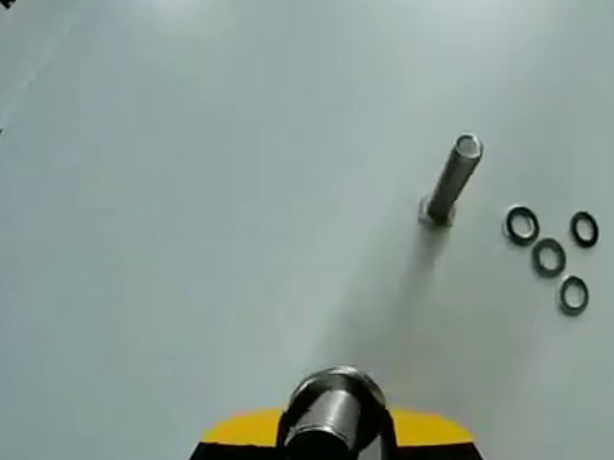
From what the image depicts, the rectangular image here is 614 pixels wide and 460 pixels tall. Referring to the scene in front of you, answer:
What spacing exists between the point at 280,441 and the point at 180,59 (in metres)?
0.237

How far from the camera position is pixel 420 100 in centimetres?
17.0

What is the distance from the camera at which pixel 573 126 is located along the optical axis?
151 millimetres

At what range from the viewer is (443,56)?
17.6 centimetres

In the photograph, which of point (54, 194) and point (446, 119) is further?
point (54, 194)

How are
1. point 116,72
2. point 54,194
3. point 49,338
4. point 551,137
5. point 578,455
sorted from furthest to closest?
point 116,72
point 54,194
point 49,338
point 551,137
point 578,455

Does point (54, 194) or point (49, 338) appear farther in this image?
point (54, 194)

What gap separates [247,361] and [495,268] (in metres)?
0.121

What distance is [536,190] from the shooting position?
0.145m

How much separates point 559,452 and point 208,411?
174 mm

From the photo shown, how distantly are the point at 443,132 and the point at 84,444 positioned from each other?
275mm

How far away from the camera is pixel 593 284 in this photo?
12.7 centimetres

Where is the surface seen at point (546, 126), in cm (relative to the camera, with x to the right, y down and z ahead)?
(13.1, -6.1, 15.4)

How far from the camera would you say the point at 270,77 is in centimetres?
19.1

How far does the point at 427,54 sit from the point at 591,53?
13.7 centimetres

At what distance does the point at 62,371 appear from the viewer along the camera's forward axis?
0.165m

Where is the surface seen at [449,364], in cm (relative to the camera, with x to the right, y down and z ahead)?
(6.1, 5.7, 13.2)

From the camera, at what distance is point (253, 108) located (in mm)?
187

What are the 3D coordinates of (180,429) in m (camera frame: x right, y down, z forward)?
(-0.065, 0.098, 0.144)

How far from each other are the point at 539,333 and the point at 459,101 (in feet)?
0.412

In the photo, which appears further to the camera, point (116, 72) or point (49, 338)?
point (116, 72)

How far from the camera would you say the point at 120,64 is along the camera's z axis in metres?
0.231

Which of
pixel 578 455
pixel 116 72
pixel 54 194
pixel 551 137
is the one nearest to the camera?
pixel 578 455
